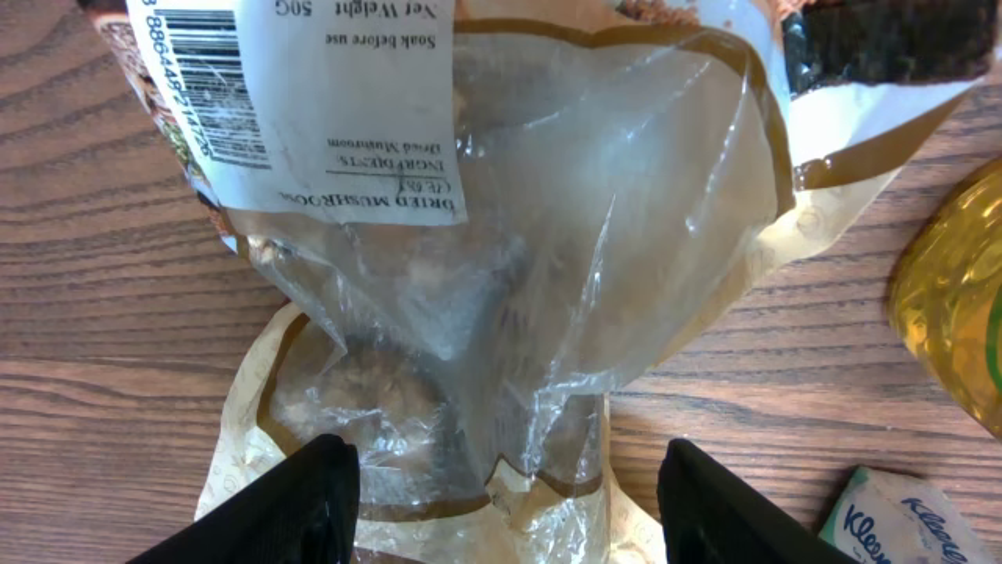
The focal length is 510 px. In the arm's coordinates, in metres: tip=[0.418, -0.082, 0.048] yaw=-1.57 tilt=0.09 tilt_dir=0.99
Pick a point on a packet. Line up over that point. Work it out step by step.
Packet: pixel (896, 524)
Where the gripper would land: (514, 328)
Error right in the picture ≈ 0.106 m
Error up in the picture ≈ -0.044 m
Picture right, in the arm's axes = (cos(yaw), sin(yaw)) = (cos(-1.57), sin(-1.57)) = (0.001, -1.000)
Picture up, in the arm's axes = (-sin(yaw), cos(yaw)) = (1.000, 0.001)
Move = error right × picture right + error up × picture up = 0.106 × (0.001, -1.000) + (-0.044) × (1.000, 0.001) = (-0.044, -0.106) m
Goal = tip + move = (0.418, -0.082) + (-0.044, -0.106) = (0.374, -0.188) m
Distance to move = √((-0.044)² + (-0.106)²) = 0.115 m
Already lined up (within 0.02 m)? 0.115 ≥ 0.02, so no
